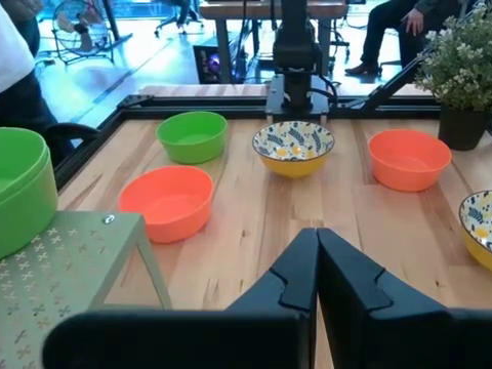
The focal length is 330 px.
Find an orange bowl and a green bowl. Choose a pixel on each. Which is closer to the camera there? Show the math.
Orange bowl: at (167, 195), depth ≈ 47.7 cm
Green bowl: at (190, 133), depth ≈ 60.7 cm
Compare the depths: 47.7 < 60.7
Answer: orange bowl
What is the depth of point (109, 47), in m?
3.84
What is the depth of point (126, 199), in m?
0.43
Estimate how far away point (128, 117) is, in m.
0.70
